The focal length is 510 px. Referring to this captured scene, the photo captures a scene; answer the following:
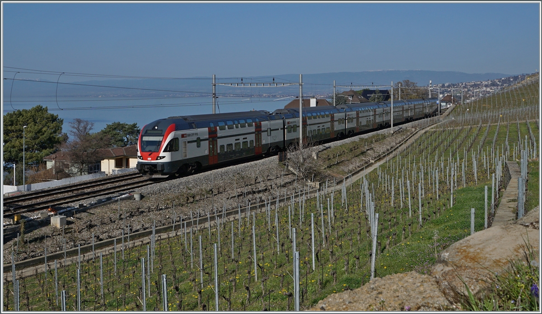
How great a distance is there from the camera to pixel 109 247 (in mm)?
20359

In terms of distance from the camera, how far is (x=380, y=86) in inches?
1832

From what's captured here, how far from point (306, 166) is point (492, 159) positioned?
36.2 ft

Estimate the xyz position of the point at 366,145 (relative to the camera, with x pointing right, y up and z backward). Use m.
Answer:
(8.40, 0.99, -44.62)

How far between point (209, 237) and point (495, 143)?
2703 cm

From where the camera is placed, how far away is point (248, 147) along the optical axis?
33.2 m

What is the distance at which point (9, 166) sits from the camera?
222 ft

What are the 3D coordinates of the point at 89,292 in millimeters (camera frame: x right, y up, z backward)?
(-5309, -3954, -14922)

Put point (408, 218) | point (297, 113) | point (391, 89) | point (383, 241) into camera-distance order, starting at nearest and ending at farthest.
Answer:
point (383, 241) → point (408, 218) → point (297, 113) → point (391, 89)

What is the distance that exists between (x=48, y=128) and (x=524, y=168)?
2538 inches

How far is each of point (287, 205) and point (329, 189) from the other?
248 inches

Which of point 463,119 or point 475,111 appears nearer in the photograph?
point 463,119

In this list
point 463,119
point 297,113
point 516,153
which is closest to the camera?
point 516,153

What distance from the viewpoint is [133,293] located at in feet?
46.5

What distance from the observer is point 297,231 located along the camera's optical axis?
63.5 ft

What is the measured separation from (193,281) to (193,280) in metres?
0.05

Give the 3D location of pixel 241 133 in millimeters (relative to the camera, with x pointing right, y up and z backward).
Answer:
(-1847, 1489, -32312)

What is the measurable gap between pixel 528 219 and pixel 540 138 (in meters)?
3.41

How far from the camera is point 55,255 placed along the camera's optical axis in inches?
743

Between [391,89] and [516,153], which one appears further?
[391,89]

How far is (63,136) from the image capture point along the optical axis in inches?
3105

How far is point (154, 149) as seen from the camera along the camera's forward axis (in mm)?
26312

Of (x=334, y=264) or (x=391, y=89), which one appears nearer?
(x=334, y=264)
